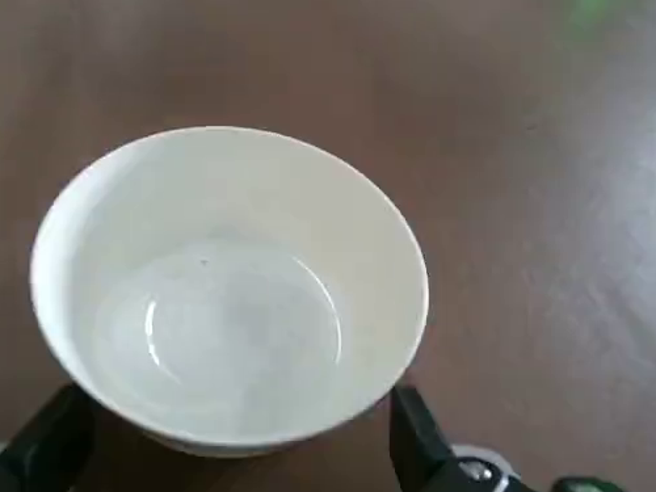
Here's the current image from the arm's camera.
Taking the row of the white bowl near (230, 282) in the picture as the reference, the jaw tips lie below it.
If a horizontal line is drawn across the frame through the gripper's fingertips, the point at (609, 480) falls below it.
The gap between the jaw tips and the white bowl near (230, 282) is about 0.05m.
